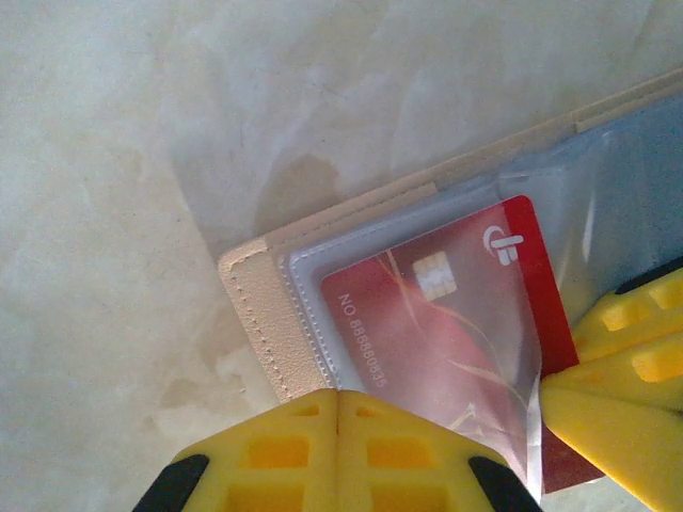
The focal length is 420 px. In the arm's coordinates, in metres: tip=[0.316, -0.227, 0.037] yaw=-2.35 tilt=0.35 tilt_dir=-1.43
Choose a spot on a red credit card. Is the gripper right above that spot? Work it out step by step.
Red credit card: at (448, 321)
Where the gripper would land: (320, 369)
Error right in the picture ≈ 0.032 m
Error up in the picture ≈ 0.016 m
Picture right, in the arm's axes = (cos(yaw), sin(yaw)) = (cos(-2.35), sin(-2.35)) = (-0.703, -0.711)
Picture up, in the arm's axes = (-sin(yaw), cos(yaw)) = (0.711, -0.703)
Move = error right × picture right + error up × picture up = 0.032 × (-0.703, -0.711) + 0.016 × (0.711, -0.703) = (-0.011, -0.034) m
New position = tip + move = (0.316, -0.227) + (-0.011, -0.034) = (0.305, -0.261) m
Distance to move = √((-0.011)² + (-0.034)²) = 0.036 m
Lined up (within 0.02 m)? 0.036 ≥ 0.02, so no
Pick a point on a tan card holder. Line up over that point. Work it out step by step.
Tan card holder: at (257, 321)
Where the gripper would land: (320, 369)
Error right in the picture ≈ -0.016 m
Error up in the picture ≈ 0.015 m
Picture right, in the arm's axes = (cos(yaw), sin(yaw)) = (cos(-2.35), sin(-2.35)) = (-0.703, -0.711)
Picture up, in the arm's axes = (-sin(yaw), cos(yaw)) = (0.711, -0.703)
Move = error right × picture right + error up × picture up = -0.016 × (-0.703, -0.711) + 0.015 × (0.711, -0.703) = (0.022, 0.001) m
New position = tip + move = (0.316, -0.227) + (0.022, 0.001) = (0.338, -0.226) m
Distance to move = √(0.022² + 0.001²) = 0.022 m
Already lined up (within 0.02 m)? 0.022 ≥ 0.02, so no
